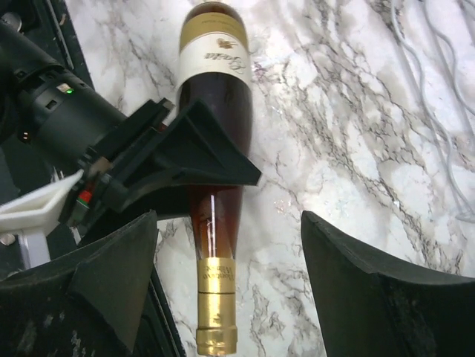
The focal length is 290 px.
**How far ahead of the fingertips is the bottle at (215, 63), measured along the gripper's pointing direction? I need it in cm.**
15.7

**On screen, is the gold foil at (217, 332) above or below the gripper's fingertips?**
below

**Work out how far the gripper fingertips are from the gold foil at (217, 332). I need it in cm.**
9.4

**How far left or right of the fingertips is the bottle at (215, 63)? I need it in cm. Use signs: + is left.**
1.4

